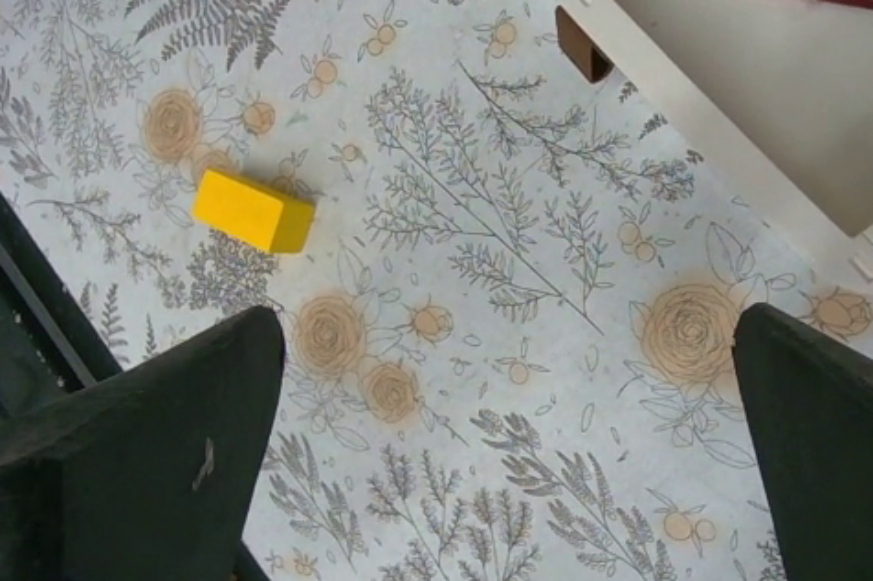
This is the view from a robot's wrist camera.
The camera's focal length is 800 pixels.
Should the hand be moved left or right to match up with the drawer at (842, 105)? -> right
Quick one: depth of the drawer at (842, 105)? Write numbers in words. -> three hundred two millimetres
